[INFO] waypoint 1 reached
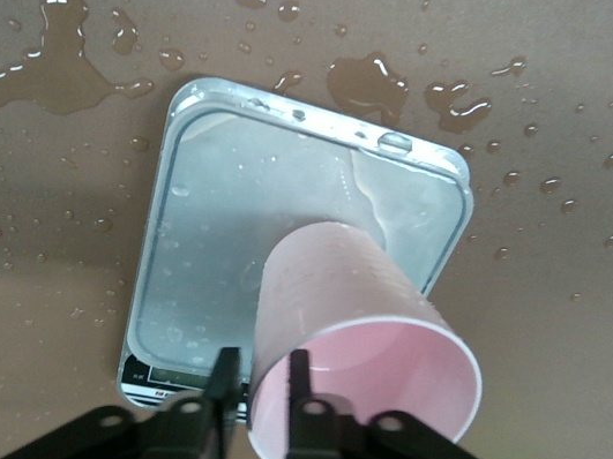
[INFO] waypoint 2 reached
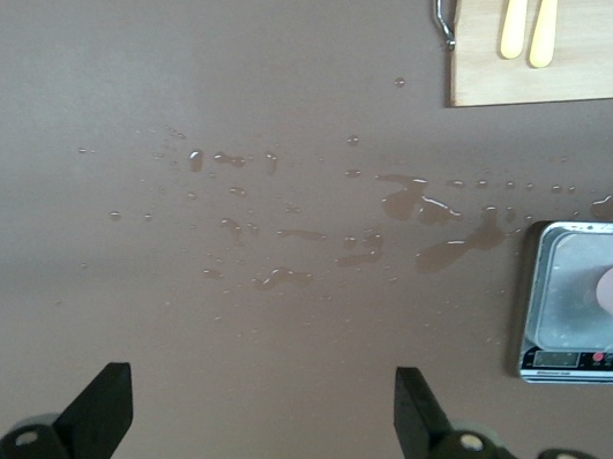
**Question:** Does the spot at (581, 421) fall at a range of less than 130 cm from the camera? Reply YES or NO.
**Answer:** YES.

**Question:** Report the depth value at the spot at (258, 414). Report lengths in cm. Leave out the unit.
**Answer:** 57.8

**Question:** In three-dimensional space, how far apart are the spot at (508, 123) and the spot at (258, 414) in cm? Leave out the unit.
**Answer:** 46.4

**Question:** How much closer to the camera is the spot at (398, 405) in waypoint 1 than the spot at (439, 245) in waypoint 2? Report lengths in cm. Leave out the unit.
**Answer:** 34.9

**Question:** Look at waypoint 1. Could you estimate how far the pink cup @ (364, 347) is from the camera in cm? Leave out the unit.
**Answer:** 20.1

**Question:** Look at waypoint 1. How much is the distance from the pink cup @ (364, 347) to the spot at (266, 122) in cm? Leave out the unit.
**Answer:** 10.7

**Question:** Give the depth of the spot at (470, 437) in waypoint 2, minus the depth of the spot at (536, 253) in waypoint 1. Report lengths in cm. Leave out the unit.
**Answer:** -16.7

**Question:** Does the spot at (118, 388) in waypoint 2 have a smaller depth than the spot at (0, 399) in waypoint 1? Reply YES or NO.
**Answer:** YES.

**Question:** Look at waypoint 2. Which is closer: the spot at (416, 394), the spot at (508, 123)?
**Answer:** spot at (416, 394)

